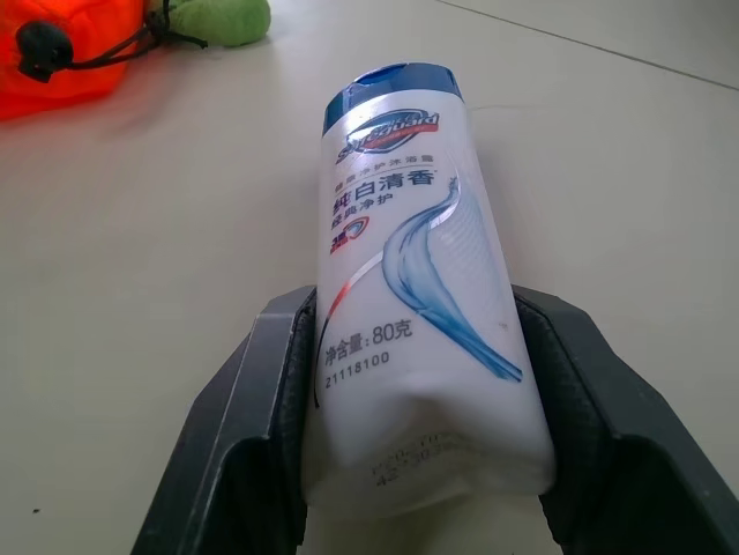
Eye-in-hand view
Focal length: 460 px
(1) Report the depth value at the spot at pixel (340, 404). In inches, please.
Solution: I'd say 2.7 inches.
(2) How far does the spot at pixel (330, 217) sit from the spot at pixel (217, 375) in inches?
Solution: roughly 1.8 inches
(3) I want the depth gap: how far behind the spot at pixel (487, 392) is the spot at pixel (232, 51) in inches?
Solution: It's 7.0 inches deeper.
(4) distance from camera to the spot at pixel (334, 367) in inches?
Solution: The depth is 2.8 inches.
